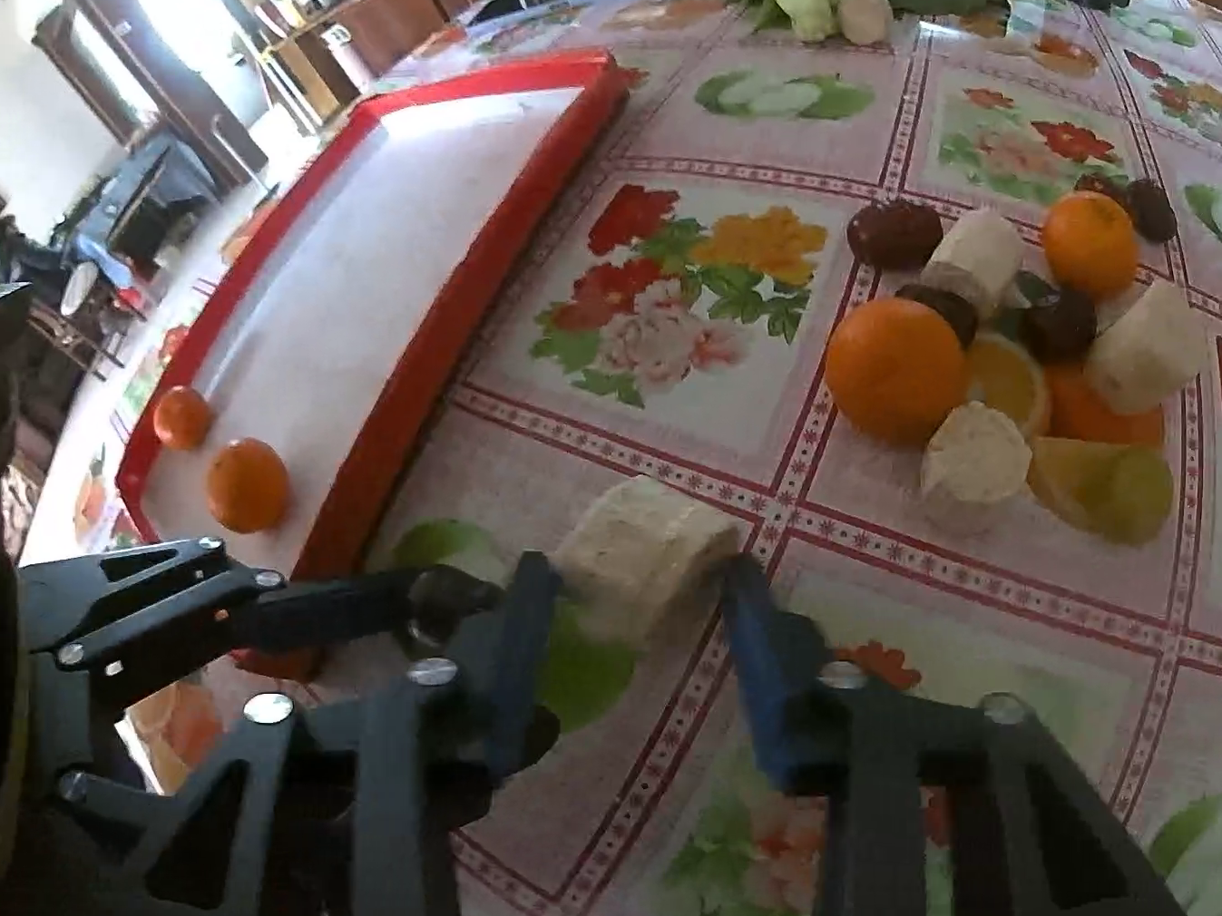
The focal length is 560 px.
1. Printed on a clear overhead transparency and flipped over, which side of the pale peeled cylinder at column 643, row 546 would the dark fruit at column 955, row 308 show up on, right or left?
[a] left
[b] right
[a] left
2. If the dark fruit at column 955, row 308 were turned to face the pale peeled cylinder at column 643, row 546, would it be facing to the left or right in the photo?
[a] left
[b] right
[a] left
